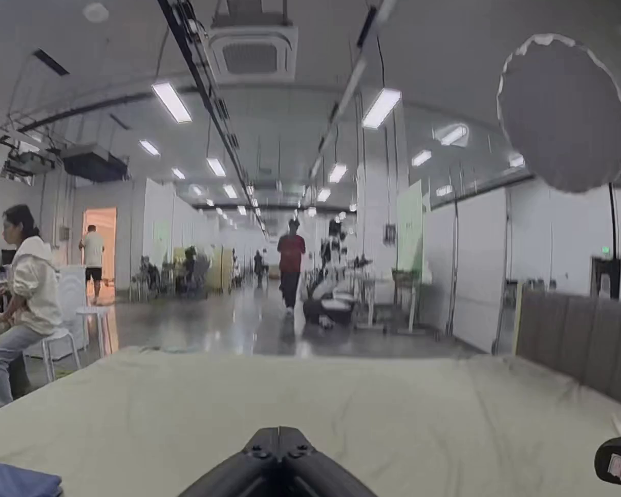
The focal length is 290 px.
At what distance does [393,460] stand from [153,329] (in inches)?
151.13

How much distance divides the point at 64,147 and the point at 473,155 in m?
12.072

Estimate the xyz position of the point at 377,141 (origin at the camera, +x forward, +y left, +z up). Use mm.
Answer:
(6625, -1592, 2582)

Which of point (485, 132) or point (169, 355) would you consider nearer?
point (169, 355)

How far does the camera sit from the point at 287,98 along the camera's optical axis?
6.982m

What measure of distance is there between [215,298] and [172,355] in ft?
19.908

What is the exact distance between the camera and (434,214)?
4166 mm

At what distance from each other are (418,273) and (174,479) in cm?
396.3

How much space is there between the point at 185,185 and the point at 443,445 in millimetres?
8971

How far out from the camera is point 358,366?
106.1 centimetres

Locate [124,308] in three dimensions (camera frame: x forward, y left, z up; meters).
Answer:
(4.801, 3.628, -1.048)

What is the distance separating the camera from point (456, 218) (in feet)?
11.775

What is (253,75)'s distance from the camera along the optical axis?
332.4 centimetres

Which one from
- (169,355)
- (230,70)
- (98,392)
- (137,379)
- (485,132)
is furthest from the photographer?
(485,132)

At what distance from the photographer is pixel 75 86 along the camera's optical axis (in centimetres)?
466.9

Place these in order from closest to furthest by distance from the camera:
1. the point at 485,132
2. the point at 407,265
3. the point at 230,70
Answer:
the point at 230,70
the point at 407,265
the point at 485,132

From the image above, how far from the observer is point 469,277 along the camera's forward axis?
10.606 feet

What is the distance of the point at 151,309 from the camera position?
4860 millimetres

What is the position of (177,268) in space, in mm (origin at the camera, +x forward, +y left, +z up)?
(6680, 3260, -413)

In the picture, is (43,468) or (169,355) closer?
(43,468)

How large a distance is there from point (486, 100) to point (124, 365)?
8429mm

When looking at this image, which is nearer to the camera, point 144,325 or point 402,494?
point 402,494

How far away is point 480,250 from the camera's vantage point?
9.971 ft
